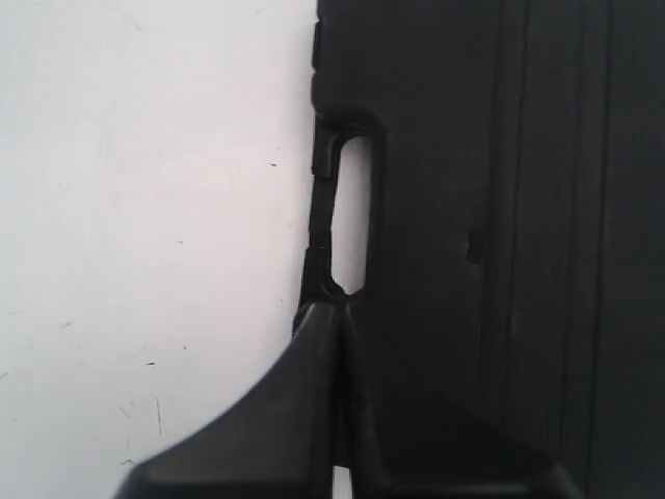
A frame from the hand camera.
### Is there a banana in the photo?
No, there is no banana in the photo.

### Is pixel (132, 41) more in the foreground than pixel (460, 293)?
No.

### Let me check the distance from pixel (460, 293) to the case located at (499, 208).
That's roughly 47 mm.

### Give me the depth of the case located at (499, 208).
256 mm, roughly.

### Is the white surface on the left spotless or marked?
It is marked with a few small dark specks and scratches.

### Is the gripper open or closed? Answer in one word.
Closed

